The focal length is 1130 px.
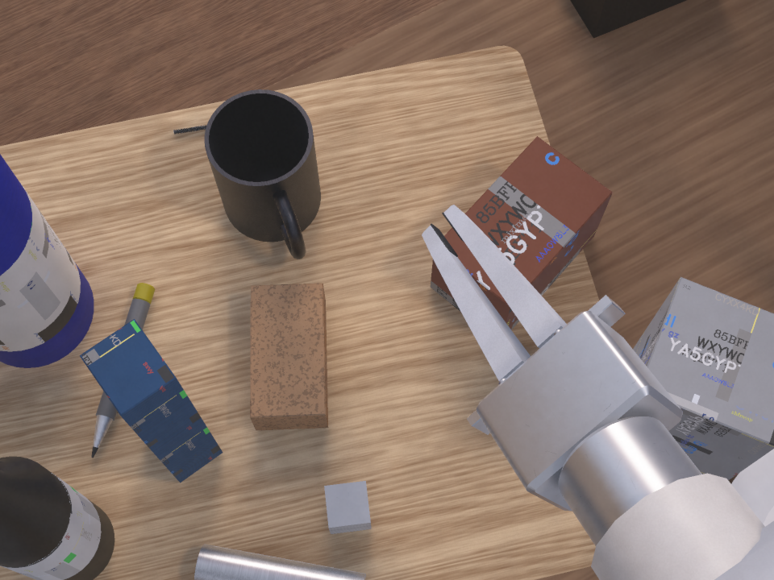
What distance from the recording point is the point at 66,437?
0.800m

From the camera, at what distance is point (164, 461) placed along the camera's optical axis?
0.725 m

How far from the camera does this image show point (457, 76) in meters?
0.903

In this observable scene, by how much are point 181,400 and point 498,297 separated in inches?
8.85

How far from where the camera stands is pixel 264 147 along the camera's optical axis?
86.2 centimetres

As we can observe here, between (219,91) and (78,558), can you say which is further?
(219,91)

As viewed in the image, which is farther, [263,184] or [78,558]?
[263,184]

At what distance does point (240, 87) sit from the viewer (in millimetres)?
1697

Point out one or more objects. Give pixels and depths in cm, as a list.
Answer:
- block (347, 507): 75.4 cm
- mug (261, 153): 87.0 cm

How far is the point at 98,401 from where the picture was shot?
2.655 feet

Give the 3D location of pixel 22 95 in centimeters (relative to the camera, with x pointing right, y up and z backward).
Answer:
(-54.3, 29.0, -169.3)

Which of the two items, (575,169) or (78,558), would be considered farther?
(575,169)

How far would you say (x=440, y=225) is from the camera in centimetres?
85.7

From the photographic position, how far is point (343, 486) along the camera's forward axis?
759 millimetres

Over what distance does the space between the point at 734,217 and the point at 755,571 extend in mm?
496

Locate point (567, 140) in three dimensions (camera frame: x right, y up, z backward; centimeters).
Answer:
(14.0, 11.6, -88.3)

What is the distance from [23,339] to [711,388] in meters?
0.447

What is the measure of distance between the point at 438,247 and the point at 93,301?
344 millimetres
